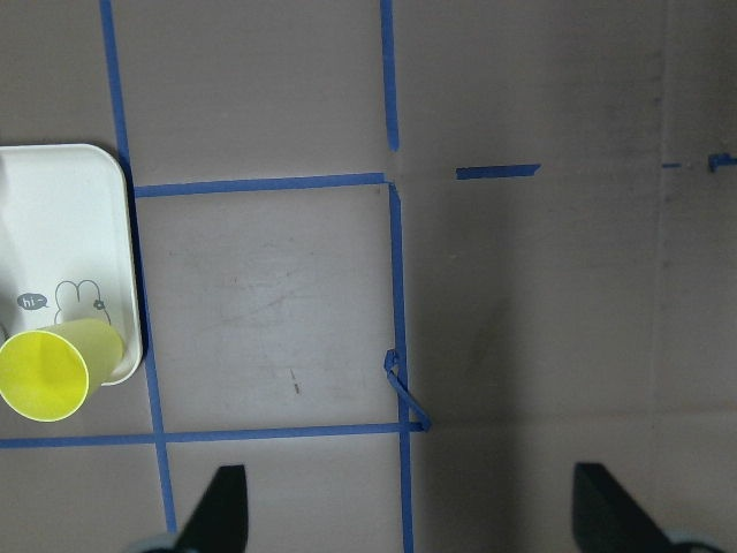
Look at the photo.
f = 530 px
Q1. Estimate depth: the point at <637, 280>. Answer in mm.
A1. The depth is 491 mm.

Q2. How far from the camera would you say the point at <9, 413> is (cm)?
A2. About 52 cm from the camera.

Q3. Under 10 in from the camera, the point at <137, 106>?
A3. no

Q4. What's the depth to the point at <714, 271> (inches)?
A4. It's about 19 in away.

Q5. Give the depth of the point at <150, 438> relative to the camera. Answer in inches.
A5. It's 21 in away.

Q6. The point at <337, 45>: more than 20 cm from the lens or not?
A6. yes

